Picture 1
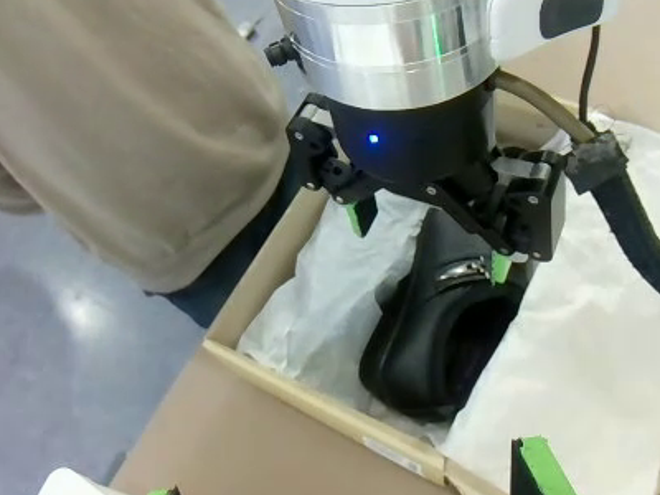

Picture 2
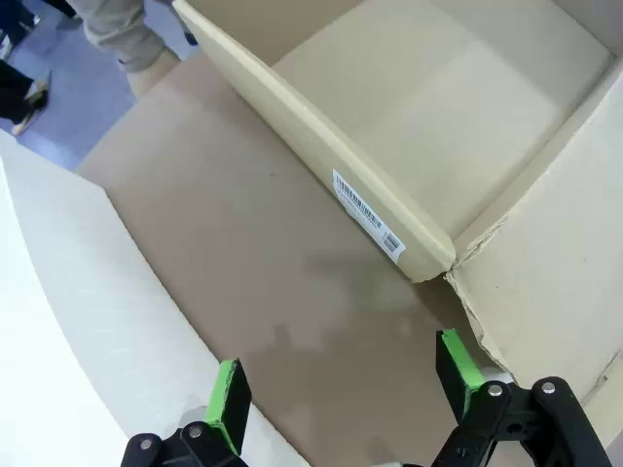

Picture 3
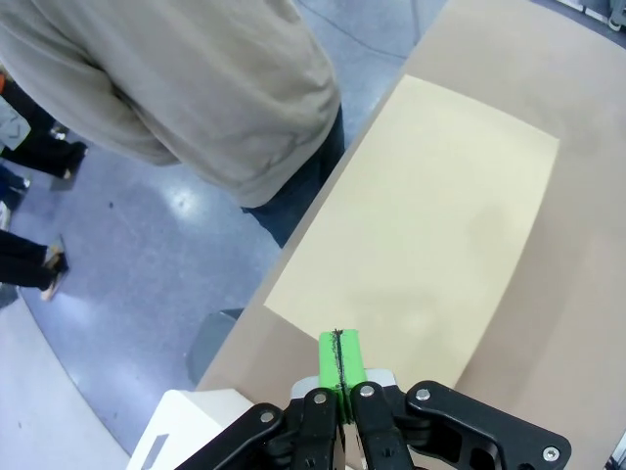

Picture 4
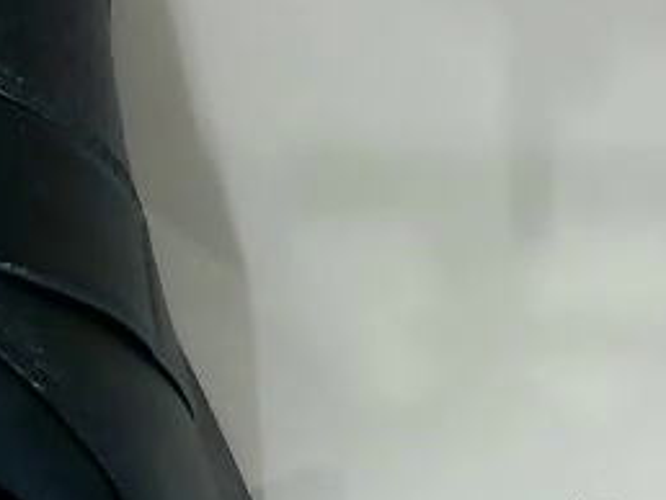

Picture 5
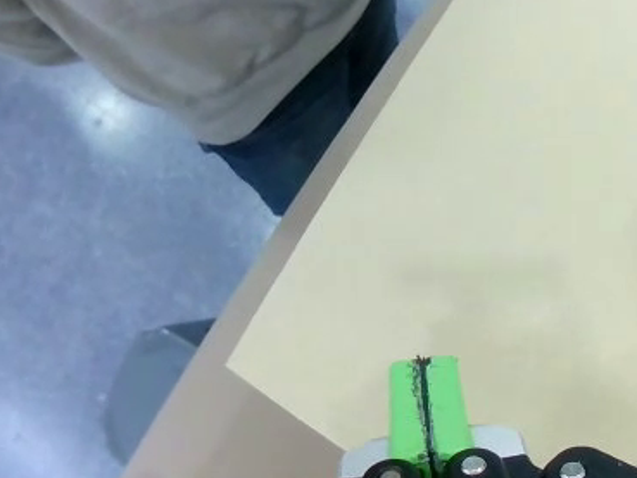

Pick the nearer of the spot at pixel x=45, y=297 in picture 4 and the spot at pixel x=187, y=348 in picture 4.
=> the spot at pixel x=45, y=297 in picture 4
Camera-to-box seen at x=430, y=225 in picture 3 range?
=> 14 in
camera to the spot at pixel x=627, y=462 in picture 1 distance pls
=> 17 in
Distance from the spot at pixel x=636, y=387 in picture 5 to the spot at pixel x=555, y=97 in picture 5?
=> 6 in
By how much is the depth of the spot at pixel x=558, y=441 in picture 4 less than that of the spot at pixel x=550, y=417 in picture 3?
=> 6 in
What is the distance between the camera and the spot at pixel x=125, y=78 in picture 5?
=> 22 in
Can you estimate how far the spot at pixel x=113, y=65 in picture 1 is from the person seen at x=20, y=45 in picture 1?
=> 4 in
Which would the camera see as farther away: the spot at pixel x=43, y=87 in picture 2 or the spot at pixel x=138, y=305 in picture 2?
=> the spot at pixel x=43, y=87 in picture 2
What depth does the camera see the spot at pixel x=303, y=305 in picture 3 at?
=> 15 in
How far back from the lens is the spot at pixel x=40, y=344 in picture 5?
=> 67 in
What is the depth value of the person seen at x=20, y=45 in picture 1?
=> 17 in
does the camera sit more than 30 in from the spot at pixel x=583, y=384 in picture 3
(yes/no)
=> no
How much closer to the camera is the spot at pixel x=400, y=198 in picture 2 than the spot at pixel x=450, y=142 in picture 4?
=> 2 in
